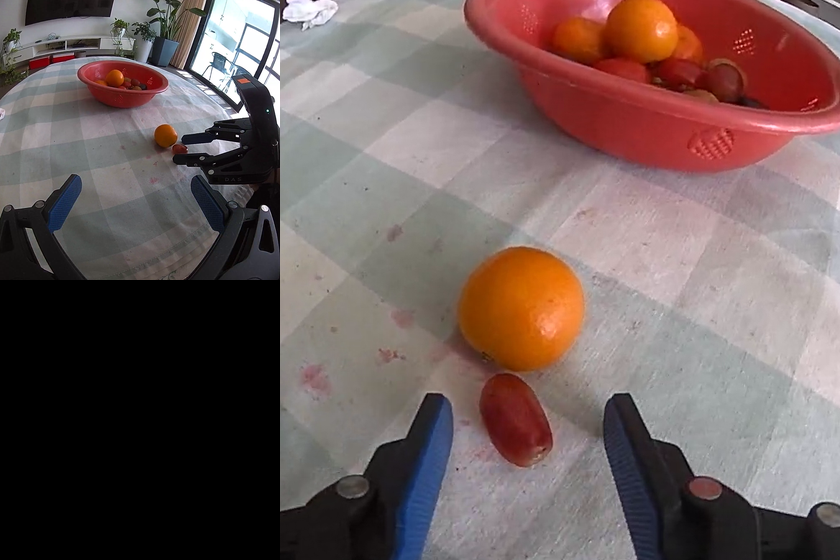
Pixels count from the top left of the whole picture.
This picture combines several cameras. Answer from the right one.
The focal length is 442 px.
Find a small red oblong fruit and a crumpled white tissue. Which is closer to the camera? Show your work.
Small red oblong fruit: pixel (515, 429), depth ≈ 11.6 cm
Crumpled white tissue: pixel (309, 9), depth ≈ 28.4 cm
Compare the depths: 11.6 < 28.4
Answer: small red oblong fruit
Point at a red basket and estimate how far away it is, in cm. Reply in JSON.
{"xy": [704, 147], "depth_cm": 15.4}
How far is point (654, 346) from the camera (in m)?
0.144
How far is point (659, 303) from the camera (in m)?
0.153
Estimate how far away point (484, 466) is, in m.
0.124
